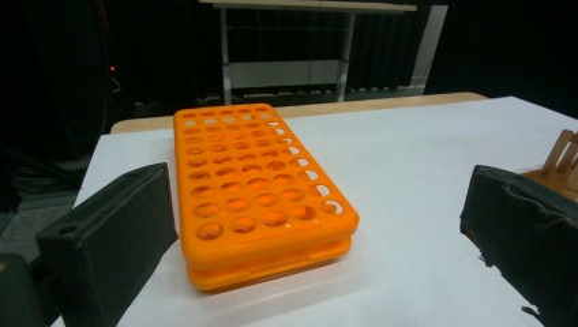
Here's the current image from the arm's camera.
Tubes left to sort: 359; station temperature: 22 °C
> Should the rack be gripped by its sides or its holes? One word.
Sides
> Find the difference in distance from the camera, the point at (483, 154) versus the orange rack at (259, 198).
0.18 metres
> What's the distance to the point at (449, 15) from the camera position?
1.35 metres
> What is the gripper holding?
The gripper isn't holding anything.
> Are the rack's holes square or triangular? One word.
Round
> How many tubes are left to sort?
There are 359 tubes left to sort.
